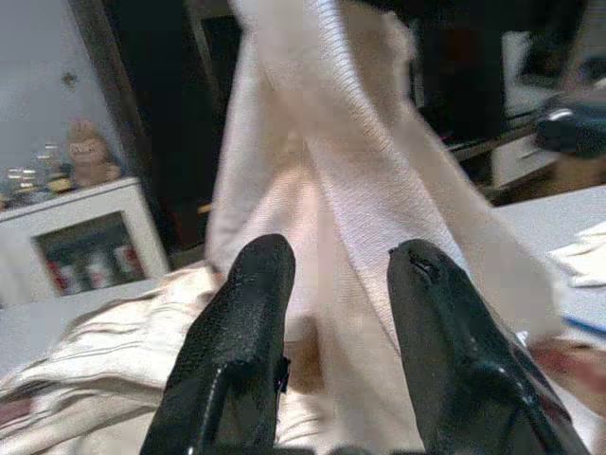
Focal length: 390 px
Compared with the spot at (x=7, y=432), is the spot at (x=505, y=387) closer to the camera? (Y/N) -> Y
Compared with the spot at (x=327, y=154), is the spot at (x=151, y=372) closer to the camera? (Y/N) -> N
Compared with the spot at (x=139, y=306), is the spot at (x=290, y=284) closer to the camera? (Y/N) -> Y
In this picture, how far from the camera is the spot at (x=124, y=355)? -> 32.2 cm
Distance, the spot at (x=124, y=355) to the spot at (x=139, y=306)? -> 8.4 cm
How far from the spot at (x=505, y=387) is the spot at (x=327, y=154)? -> 7.3 cm
